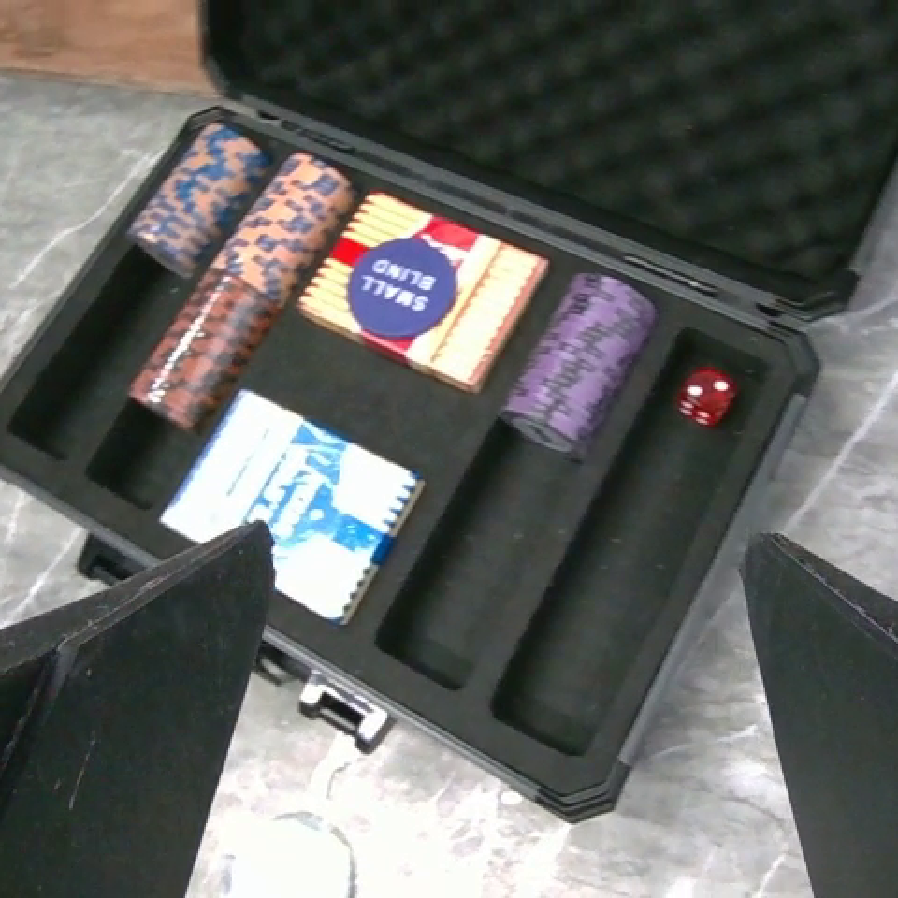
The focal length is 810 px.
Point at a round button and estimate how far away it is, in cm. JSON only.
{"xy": [401, 281], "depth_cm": 34.8}
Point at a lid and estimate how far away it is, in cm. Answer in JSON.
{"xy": [569, 94], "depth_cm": 34.9}
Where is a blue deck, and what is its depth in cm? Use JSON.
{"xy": [289, 496], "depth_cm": 32.8}
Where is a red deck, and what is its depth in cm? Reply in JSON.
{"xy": [485, 322], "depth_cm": 34.1}
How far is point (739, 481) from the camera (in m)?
0.315
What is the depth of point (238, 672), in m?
0.134
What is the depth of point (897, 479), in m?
0.359
